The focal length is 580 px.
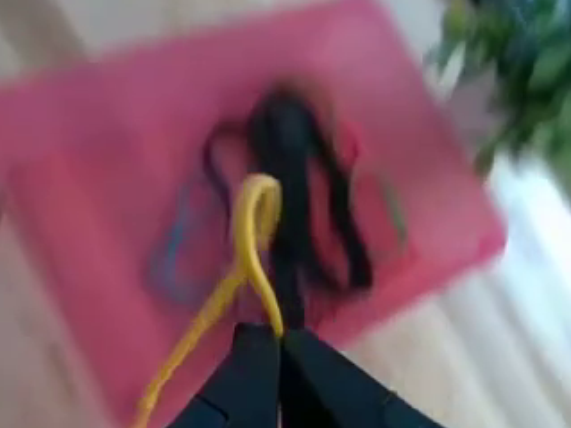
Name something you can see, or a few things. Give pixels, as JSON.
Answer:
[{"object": "yellow band", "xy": [246, 271]}]

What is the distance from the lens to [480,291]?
0.426m

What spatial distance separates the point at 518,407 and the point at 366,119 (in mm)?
227

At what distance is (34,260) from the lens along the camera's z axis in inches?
12.02

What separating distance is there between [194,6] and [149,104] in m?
0.087

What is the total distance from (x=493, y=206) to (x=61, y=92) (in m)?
0.319

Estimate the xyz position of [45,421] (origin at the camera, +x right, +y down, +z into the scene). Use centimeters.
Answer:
(-12.4, 10.7, 28.3)

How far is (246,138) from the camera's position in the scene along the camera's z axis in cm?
38.4

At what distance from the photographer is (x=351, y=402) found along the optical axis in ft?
0.240

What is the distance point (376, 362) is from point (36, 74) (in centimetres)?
27.6

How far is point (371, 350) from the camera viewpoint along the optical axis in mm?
375

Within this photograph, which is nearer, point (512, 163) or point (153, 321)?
point (153, 321)

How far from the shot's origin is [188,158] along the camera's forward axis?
363mm

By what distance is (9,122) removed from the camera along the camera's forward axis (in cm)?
32.3

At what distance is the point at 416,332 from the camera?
1.289 ft

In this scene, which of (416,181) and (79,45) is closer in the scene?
(79,45)

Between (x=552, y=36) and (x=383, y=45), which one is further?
(x=383, y=45)

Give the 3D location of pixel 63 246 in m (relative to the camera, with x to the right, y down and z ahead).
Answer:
(-0.124, 0.018, 0.314)
